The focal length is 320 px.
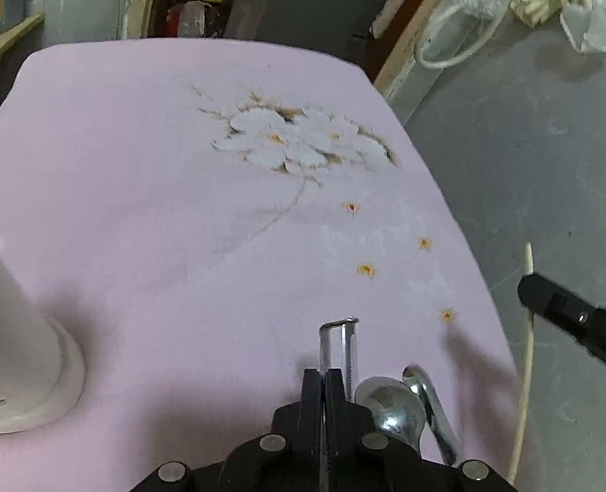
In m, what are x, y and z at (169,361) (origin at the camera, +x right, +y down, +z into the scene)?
(-0.070, 0.057, 0.150)

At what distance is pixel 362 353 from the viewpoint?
0.611 feet

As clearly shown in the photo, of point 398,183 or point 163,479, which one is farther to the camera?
point 398,183

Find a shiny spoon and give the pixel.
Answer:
(390, 411)

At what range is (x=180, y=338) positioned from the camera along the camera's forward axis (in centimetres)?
15.9

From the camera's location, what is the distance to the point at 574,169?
487 millimetres

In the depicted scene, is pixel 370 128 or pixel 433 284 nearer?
pixel 433 284

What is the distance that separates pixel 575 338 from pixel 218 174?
25.2 centimetres

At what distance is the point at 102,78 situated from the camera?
264 mm

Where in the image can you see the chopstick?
(525,349)

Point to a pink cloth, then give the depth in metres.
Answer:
(142, 203), 0.200 metres

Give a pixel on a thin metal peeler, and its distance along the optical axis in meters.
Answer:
(338,336), 0.136 meters

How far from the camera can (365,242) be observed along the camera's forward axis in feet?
0.779

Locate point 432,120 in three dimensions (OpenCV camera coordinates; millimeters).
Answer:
(383, -396, 878)

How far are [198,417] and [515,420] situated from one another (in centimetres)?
24.1

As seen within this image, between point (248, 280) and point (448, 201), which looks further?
point (448, 201)

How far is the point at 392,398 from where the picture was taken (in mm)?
170

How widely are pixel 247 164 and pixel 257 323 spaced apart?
0.447ft

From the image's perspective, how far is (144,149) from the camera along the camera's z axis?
22.9 cm

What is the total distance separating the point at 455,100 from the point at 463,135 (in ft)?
0.374

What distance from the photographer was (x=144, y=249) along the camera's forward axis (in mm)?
181
